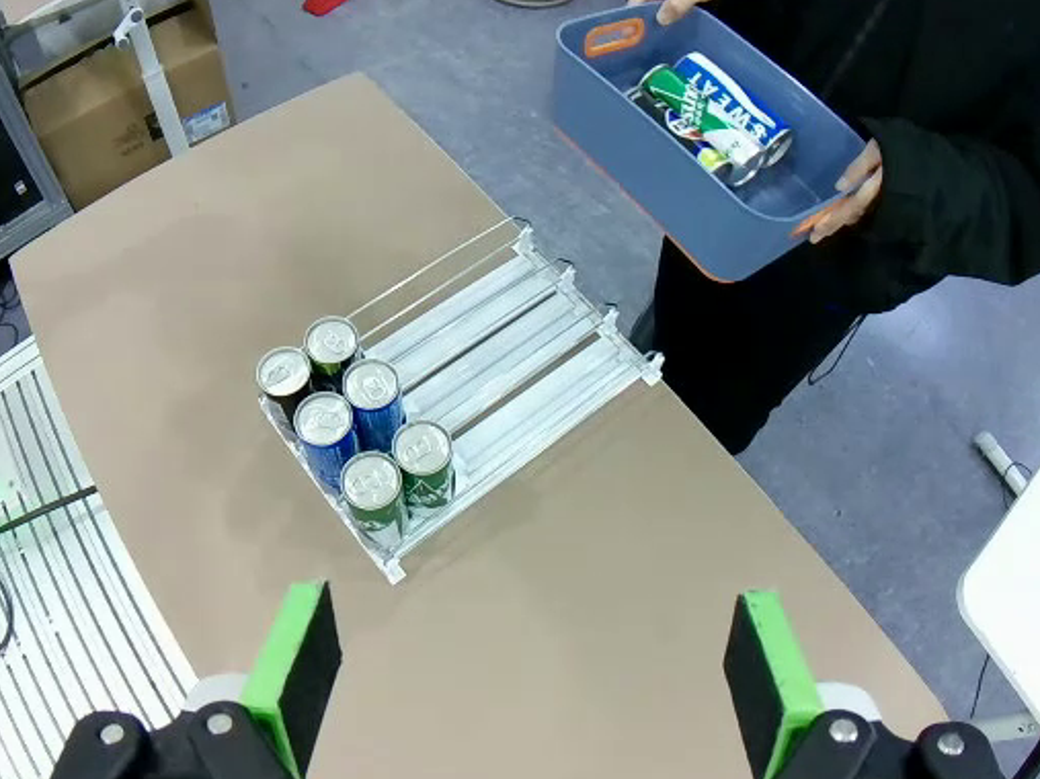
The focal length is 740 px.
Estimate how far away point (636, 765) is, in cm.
64.6
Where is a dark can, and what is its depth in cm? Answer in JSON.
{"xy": [323, 421], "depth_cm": 62.7}
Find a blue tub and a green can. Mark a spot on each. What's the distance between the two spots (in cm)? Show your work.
Blue tub: pixel (733, 234), depth ~ 57.2 cm
Green can: pixel (423, 445), depth ~ 62.6 cm
Difference across the image ~ 30.8 cm
Depth difference = 62.6 - 57.2 = 5.4 cm
Distance = sqrt(difference across the image**2 + depth difference**2) = sqrt(30.8**2 + 5.4**2) = 31.3 cm
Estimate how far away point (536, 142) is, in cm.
219.2
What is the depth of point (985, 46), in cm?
51.6
